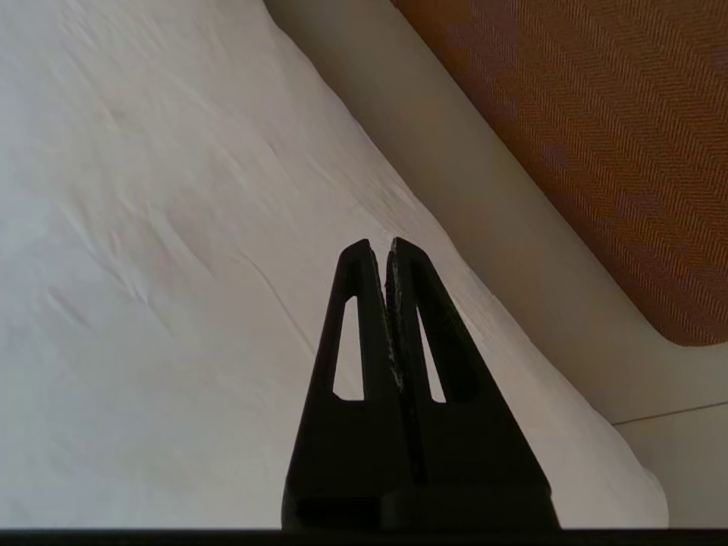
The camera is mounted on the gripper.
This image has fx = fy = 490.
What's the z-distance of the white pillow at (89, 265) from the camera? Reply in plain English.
17.7 cm.

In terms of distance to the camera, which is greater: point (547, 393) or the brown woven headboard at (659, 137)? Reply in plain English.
My answer is the brown woven headboard at (659, 137).

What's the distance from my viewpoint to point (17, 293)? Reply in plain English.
Looks like 16.8 cm.

